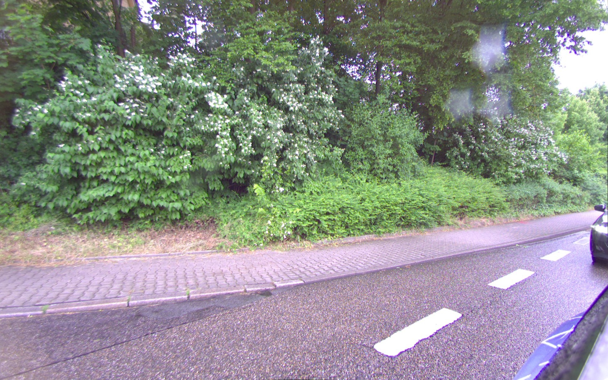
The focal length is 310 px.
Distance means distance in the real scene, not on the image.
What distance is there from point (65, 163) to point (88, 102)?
1185mm

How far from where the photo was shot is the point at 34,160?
6.75 m

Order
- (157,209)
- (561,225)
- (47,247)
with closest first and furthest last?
(47,247) → (157,209) → (561,225)

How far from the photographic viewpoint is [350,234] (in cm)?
788

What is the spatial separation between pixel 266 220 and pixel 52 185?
4.06m

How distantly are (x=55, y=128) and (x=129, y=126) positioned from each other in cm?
140

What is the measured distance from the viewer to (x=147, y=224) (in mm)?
6588

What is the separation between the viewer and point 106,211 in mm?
5970

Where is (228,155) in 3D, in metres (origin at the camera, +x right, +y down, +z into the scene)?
(-1.48, -0.61, 6.47)

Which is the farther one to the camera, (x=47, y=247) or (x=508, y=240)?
(x=508, y=240)

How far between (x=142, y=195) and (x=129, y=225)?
0.82 metres

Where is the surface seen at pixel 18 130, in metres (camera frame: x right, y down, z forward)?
(-6.49, -1.24, 7.26)

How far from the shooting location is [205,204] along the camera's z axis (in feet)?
24.2

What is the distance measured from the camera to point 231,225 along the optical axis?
679 cm

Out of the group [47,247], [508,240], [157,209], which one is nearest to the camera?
[47,247]

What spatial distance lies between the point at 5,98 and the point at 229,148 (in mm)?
5172

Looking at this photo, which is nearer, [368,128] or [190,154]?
[190,154]

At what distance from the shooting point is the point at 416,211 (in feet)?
28.8

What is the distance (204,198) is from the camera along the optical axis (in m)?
7.26

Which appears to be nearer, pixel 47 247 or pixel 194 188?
pixel 47 247

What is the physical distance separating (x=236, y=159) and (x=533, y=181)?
1310 cm

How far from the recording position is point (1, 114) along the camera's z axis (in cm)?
756

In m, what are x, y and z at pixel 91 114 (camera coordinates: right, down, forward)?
(-3.62, -1.19, 5.46)
